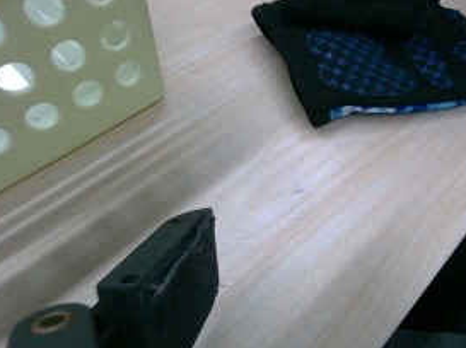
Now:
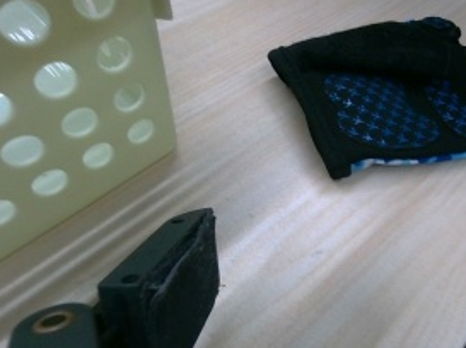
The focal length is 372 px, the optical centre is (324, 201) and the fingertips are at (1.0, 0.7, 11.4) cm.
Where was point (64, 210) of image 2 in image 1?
[58, 146]
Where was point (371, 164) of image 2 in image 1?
[350, 111]
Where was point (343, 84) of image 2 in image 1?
[324, 38]
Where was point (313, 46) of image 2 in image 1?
[294, 2]
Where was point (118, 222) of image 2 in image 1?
[109, 162]
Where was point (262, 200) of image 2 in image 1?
[245, 145]
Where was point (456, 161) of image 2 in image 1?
[433, 111]
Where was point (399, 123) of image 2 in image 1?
[377, 74]
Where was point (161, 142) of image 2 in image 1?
[148, 87]
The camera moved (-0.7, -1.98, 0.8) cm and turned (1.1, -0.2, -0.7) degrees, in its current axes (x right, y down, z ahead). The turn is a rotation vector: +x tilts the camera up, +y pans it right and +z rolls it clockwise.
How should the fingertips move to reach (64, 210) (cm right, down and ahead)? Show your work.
In image 1: (58, 146)
Lens distortion: small
Without the rotation = (58, 146) rotated by (-1.1, 0.2, 0.7) degrees = (61, 150)
Parallax in y = 150 − 210 = -60 px
Pixels from centre = 150 − 201 = -51 px
Depth = (focal length × move down − pixels from centre × move ahead) / parallax = (372 × (-1.98) − (-51) × 0.8) / (-60) = (-736.56 − (-40.8)) / (-60) = -695.76 / (-60) = 11.6 cm
Right of the camera = (x − centre x) × depth / focal length = (64 − 324) × 11.6 / 372 = -8.1 cm
Down from the camera = (y − centre y) × depth / focal length = (210 − 201) × 11.6 / 372 = 0.3 cm
From the fingertips = (right, down, depth) − fingertips = (-8.1, 0.3, 11.6) − (1.0, 0.7, 11.4) = (-9.1, -0.4, 0.2) cm
If I closed now, would that point be between the fingertips? no
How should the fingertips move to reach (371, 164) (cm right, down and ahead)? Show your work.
In image 1: (350, 111)
Lens distortion: small
Without the rotation = (350, 111) rotated by (-1.1, 0.2, 0.7) degrees = (352, 119)
Parallax in y = 119 − 164 = -45 px
Pixels from centre = 119 − 201 = -82 px
Depth = (focal length × move down − pixels from centre × move ahead) / parallax = (372 × (-1.98) − (-82) × 0.8) / (-45) = (-736.56 − (-65.6)) / (-45) = -670.96 / (-45) = 14.9 cm
Right of the camera = (x − centre x) × depth / focal length = (371 − 324) × 14.9 / 372 = 1.9 cm
Down from the camera = (y − centre y) × depth / focal length = (164 − 201) × 14.9 / 372 = -1.5 cm
From the fingertips = (right, down, depth) − fingertips = (1.9, -1.5, 14.9) − (1.0, 0.7, 11.4) = (0.9, -2.2, 3.5) cm
If I closed now, would that point be between the fingertips? no
